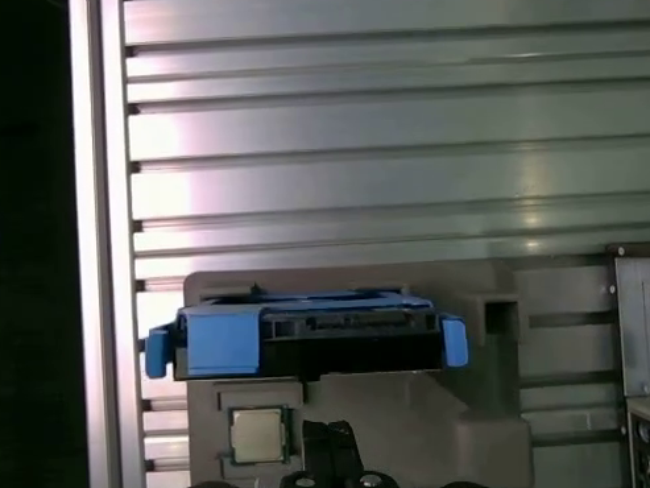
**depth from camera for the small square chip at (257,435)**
323mm

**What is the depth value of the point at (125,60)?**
345mm

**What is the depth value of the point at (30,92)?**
1137mm

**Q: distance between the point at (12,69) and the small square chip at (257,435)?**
1176mm

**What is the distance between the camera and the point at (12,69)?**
1139mm

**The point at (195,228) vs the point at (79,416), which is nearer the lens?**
the point at (195,228)

